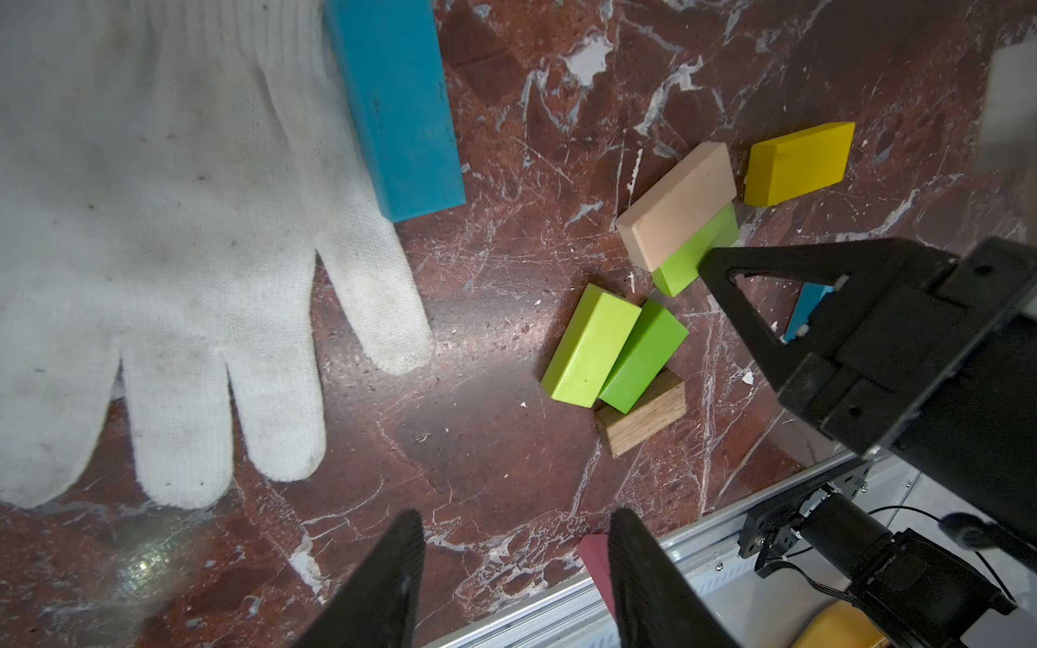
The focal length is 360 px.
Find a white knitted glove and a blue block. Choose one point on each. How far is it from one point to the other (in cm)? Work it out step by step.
White knitted glove: pixel (181, 163), depth ≈ 11.0 cm
Blue block: pixel (383, 34), depth ≈ 10.8 cm
Difference across the image ≈ 7.1 cm
Depth difference = 11.0 − 10.8 = 0.2 cm
Total distance = √(difference across the image² + depth difference²) = √(7.1² + 0.2²) = 7.1 cm
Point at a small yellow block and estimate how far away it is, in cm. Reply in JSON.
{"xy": [797, 163], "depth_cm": 19.5}
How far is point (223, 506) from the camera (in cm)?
16.4
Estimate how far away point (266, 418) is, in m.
0.151
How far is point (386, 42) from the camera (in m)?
0.109
